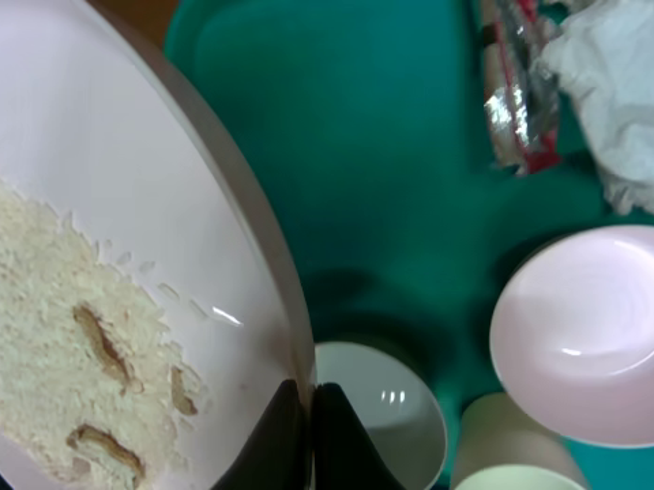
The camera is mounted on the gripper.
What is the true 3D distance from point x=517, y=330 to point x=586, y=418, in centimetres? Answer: Around 6 cm.
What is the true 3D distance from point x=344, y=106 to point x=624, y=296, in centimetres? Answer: Around 20 cm.
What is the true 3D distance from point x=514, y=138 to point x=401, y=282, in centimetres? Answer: Around 12 cm.
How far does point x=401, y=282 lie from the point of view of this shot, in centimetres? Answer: That's 29 cm.
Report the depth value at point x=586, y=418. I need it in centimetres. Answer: Its depth is about 25 cm.
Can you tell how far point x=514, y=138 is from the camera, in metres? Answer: Roughly 0.21 m.
